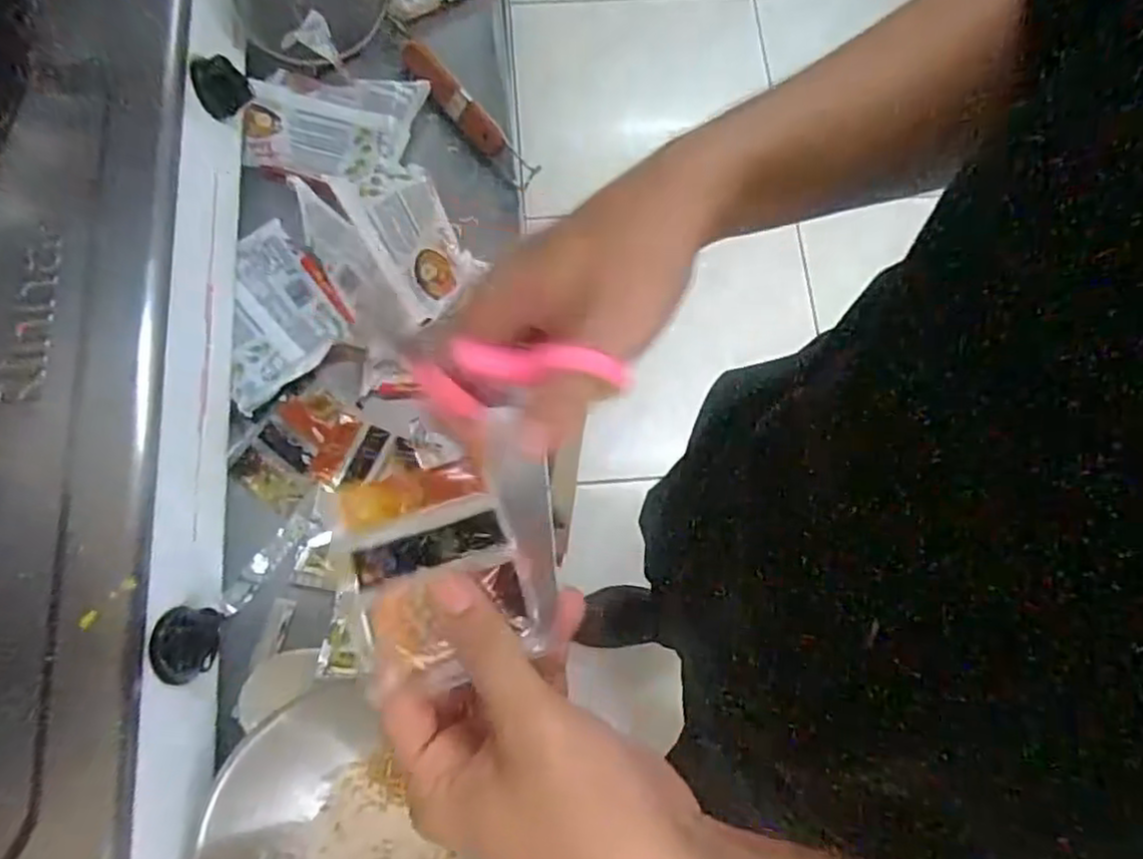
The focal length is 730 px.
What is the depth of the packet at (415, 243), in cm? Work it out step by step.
Opposite edges: (329, 177), (431, 320)
Actual span ~ 13.2 cm
Span in the image = sqrt((431 - 329)**2 + (320 - 177)**2) = 176 px
Distance from the camera = focal length * actual span / span in the image = 730 * 13.2 / 176 = 54.8 cm
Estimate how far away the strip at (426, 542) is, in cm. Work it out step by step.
Opposite edges: (445, 466), (445, 690)
Actual span ~ 8.6 cm
Span in the image = 690 - 466 = 224 px
Distance from the camera = focal length * actual span / span in the image = 730 * 8.6 / 224 = 28.0 cm
